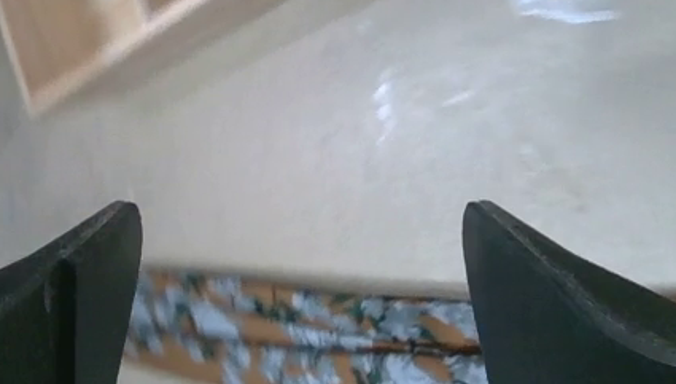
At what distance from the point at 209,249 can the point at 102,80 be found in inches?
4.05

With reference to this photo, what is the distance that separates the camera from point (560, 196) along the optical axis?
24.5 cm

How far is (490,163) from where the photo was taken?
25.7 cm

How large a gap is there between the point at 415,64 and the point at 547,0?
0.056 m

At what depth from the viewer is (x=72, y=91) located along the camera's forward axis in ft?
1.108

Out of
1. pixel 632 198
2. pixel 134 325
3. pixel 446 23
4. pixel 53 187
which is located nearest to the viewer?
pixel 632 198

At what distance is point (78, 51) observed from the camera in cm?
37.0

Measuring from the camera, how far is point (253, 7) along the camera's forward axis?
292 millimetres

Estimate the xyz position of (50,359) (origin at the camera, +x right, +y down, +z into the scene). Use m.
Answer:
(-0.041, 0.024, 0.098)

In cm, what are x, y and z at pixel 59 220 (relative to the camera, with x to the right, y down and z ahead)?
(-18.4, 1.9, 45.1)

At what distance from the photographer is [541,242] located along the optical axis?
4.71 inches

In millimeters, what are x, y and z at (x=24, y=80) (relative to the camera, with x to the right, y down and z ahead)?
(-161, -57, 344)

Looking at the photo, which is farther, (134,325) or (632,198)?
(134,325)

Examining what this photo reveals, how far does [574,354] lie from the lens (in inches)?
3.63

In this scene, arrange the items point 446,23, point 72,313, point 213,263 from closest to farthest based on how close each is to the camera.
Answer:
point 72,313, point 446,23, point 213,263

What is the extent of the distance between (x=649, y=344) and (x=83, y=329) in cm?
8.2

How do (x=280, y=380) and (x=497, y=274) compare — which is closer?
(x=497, y=274)

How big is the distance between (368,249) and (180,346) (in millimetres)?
146

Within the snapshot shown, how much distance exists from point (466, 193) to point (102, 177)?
0.784 feet

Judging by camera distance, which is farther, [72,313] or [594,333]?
[72,313]

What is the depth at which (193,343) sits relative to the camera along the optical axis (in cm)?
37.9

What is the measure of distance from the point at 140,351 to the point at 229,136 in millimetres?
161

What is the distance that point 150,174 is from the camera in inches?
14.99
